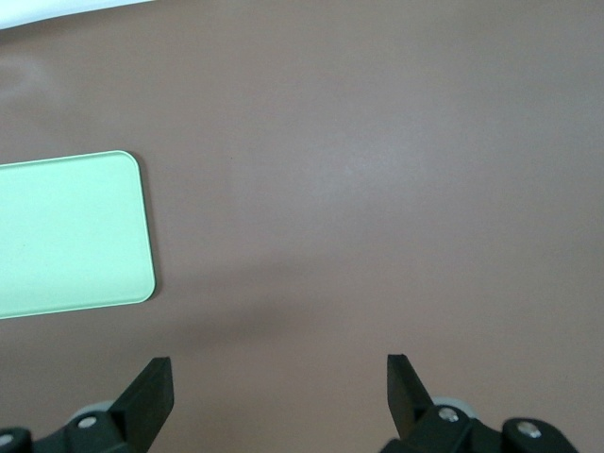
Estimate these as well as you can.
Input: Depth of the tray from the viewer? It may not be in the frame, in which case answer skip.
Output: 63.5 centimeters
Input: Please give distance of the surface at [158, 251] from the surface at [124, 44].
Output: 35.9 centimeters
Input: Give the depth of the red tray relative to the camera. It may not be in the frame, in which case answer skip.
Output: skip
